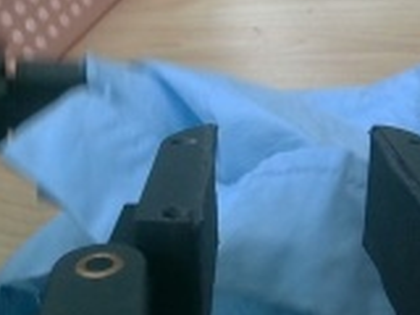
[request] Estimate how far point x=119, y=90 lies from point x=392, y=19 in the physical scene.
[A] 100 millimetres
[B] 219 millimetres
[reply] B
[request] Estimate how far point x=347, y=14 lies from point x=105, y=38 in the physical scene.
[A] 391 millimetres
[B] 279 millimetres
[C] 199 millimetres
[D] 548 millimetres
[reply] C
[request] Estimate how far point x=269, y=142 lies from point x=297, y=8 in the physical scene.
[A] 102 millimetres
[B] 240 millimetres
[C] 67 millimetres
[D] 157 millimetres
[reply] B
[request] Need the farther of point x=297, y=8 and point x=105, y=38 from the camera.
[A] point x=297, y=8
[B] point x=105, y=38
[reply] B
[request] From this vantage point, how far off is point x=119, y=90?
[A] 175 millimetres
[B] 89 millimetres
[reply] A
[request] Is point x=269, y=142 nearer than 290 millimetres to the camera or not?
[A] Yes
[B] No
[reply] A
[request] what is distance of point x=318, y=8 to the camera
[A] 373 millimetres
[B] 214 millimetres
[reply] A
